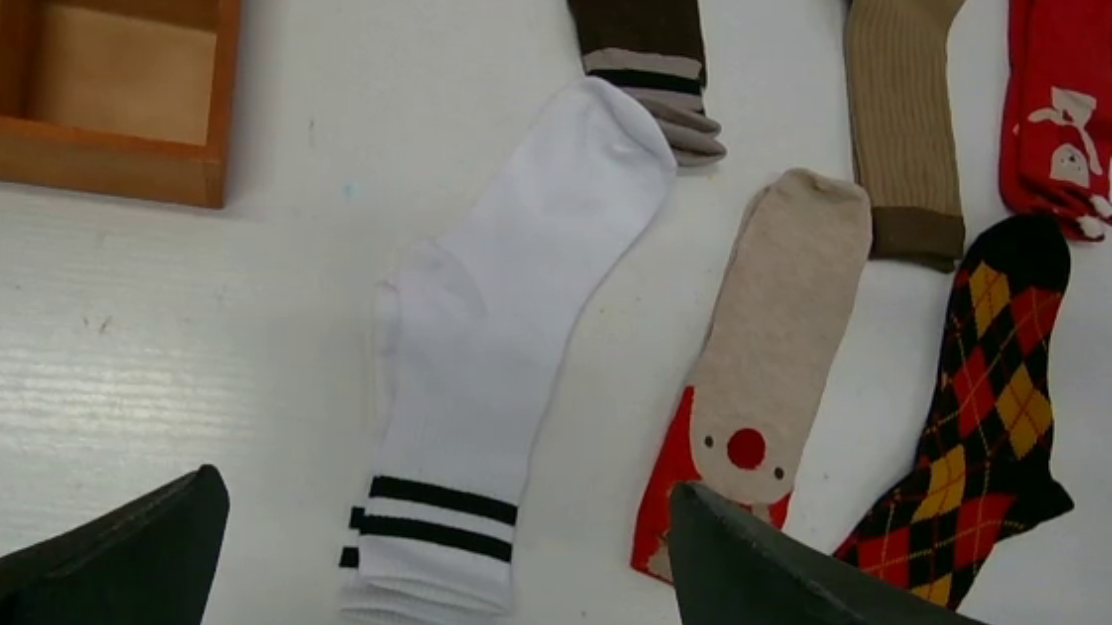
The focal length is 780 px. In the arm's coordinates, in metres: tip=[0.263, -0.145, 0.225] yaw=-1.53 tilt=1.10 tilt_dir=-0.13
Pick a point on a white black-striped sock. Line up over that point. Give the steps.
White black-striped sock: at (488, 338)
Spot straight below the gripper: (309, 526)
Error right in the image ≈ 0.081 m
Error up in the image ≈ 0.093 m
Image right, in the arm's axes = (cos(yaw), sin(yaw)) = (cos(-1.53), sin(-1.53)) = (0.041, -0.999)
Image up, in the arm's axes = (-sin(yaw), cos(yaw)) = (0.999, 0.041)
Move = error right × image right + error up × image up = 0.081 × (0.041, -0.999) + 0.093 × (0.999, 0.041) = (0.096, -0.077) m
New position = tip + move = (0.263, -0.145) + (0.096, -0.077) = (0.359, -0.222) m
Length of the move = √(0.096² + (-0.077)²) = 0.123 m
Lined up to begin with (within 0.02 m)? 0.123 ≥ 0.02, so no
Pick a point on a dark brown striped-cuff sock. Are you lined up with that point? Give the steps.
Dark brown striped-cuff sock: at (637, 2)
Spot straight below the gripper: (309, 526)
Error right in the image ≈ 0.162 m
Error up in the image ≈ 0.292 m
Image right, in the arm's axes = (cos(yaw), sin(yaw)) = (cos(-1.53), sin(-1.53)) = (0.041, -0.999)
Image up, in the arm's axes = (-sin(yaw), cos(yaw)) = (0.999, 0.041)
Move = error right × image right + error up × image up = 0.162 × (0.041, -0.999) + 0.292 × (0.999, 0.041) = (0.298, -0.150) m
New position = tip + move = (0.263, -0.145) + (0.298, -0.150) = (0.561, -0.295) m
Length of the move = √(0.298² + (-0.150)²) = 0.334 m
Lined up (within 0.02 m)? 0.334 ≥ 0.02, so no
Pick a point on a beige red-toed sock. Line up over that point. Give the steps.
Beige red-toed sock: at (756, 368)
Spot straight below the gripper: (309, 526)
Error right in the image ≈ 0.230 m
Error up in the image ≈ 0.089 m
Image right, in the arm's axes = (cos(yaw), sin(yaw)) = (cos(-1.53), sin(-1.53)) = (0.041, -0.999)
Image up, in the arm's axes = (-sin(yaw), cos(yaw)) = (0.999, 0.041)
Move = error right × image right + error up × image up = 0.230 × (0.041, -0.999) + 0.089 × (0.999, 0.041) = (0.098, -0.226) m
New position = tip + move = (0.263, -0.145) + (0.098, -0.226) = (0.361, -0.371) m
Length of the move = √(0.098² + (-0.226)²) = 0.246 m
Lined up to begin with (within 0.02 m)? 0.246 ≥ 0.02, so no
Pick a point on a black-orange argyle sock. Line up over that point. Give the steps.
Black-orange argyle sock: at (974, 419)
Spot straight below the gripper: (309, 526)
Error right in the image ≈ 0.385 m
Error up in the image ≈ 0.070 m
Image right, in the arm's axes = (cos(yaw), sin(yaw)) = (cos(-1.53), sin(-1.53)) = (0.041, -0.999)
Image up, in the arm's axes = (-sin(yaw), cos(yaw)) = (0.999, 0.041)
Move = error right × image right + error up × image up = 0.385 × (0.041, -0.999) + 0.070 × (0.999, 0.041) = (0.086, -0.382) m
New position = tip + move = (0.263, -0.145) + (0.086, -0.382) = (0.349, -0.527) m
Length of the move = √(0.086² + (-0.382)²) = 0.392 m
Lined up to begin with (within 0.02 m)? 0.392 ≥ 0.02, so no
